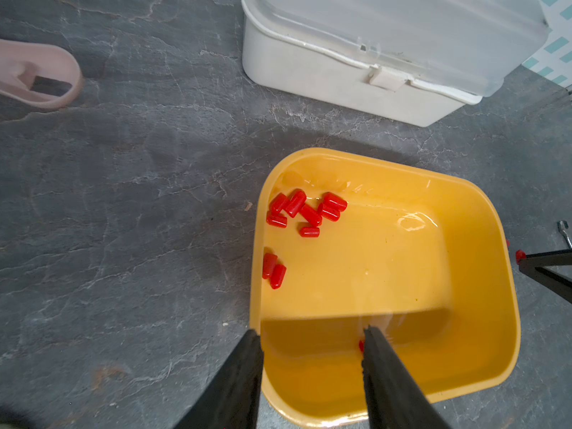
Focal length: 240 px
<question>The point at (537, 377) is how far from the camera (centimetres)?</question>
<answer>That's 28.0 centimetres.</answer>
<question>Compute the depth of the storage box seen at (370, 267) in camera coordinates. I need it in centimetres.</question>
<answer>Looks like 23.6 centimetres.</answer>
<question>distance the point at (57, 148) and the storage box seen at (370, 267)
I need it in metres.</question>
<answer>Looks like 0.268 metres.</answer>
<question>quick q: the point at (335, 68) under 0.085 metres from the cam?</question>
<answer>no</answer>
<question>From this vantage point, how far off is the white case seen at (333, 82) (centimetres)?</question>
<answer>It's roughly 22.5 centimetres from the lens.</answer>
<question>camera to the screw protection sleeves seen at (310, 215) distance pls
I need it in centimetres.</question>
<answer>Estimated at 21.9 centimetres.</answer>
